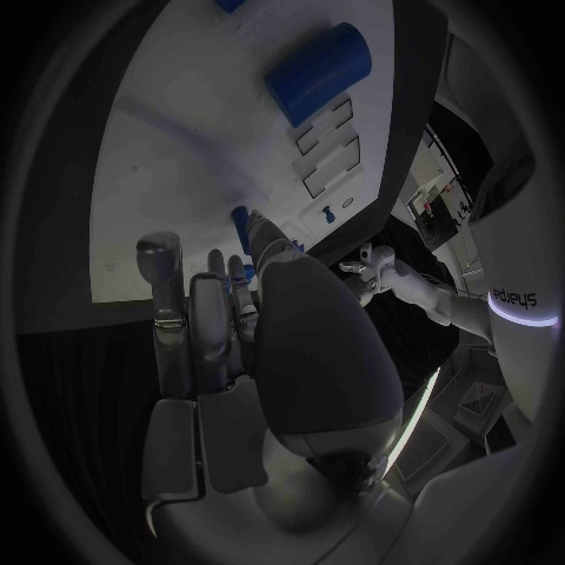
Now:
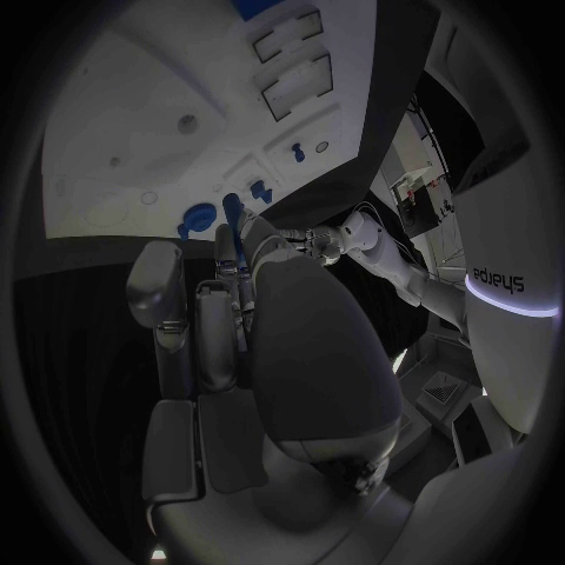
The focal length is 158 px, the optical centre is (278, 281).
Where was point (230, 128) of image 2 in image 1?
[271, 207]
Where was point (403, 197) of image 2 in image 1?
[419, 210]
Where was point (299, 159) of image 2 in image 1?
[330, 220]
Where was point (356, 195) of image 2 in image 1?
[375, 228]
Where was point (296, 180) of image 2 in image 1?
[324, 232]
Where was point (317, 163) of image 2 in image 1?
[343, 215]
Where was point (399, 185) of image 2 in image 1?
[414, 199]
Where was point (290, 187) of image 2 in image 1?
[319, 239]
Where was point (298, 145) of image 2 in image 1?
[328, 207]
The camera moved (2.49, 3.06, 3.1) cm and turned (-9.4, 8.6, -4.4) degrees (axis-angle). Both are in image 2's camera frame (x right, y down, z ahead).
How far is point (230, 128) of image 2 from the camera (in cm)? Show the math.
In image 1: (271, 207)
Lens distortion: too large to triangulate
Depth ~ 13.8 cm
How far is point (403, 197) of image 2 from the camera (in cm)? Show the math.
In image 1: (419, 210)
Lens distortion: too large to triangulate
Depth ~ 120.5 cm
